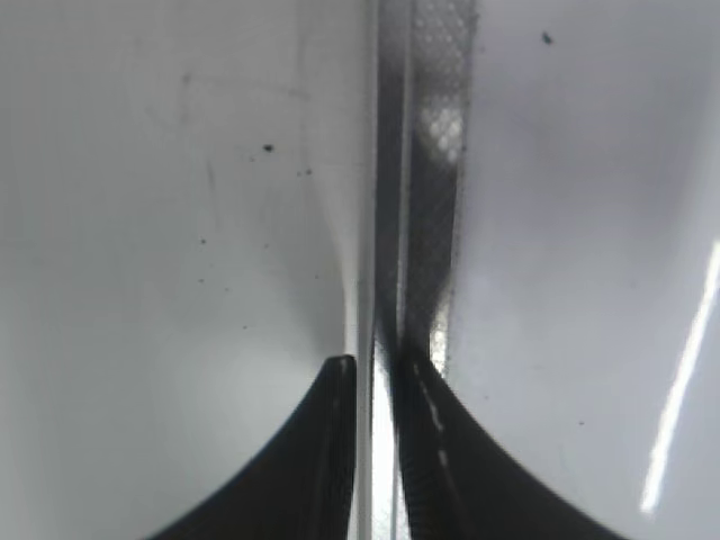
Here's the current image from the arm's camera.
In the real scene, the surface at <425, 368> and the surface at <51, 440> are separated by 8.7 cm, point to point.
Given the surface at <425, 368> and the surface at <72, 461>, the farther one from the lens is the surface at <72, 461>.
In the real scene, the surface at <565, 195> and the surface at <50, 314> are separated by 10.6 cm, point to point.
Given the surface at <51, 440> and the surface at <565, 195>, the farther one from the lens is the surface at <51, 440>.
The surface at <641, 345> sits 12.1 cm from the camera.
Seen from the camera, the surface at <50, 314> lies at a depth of 11.5 cm.
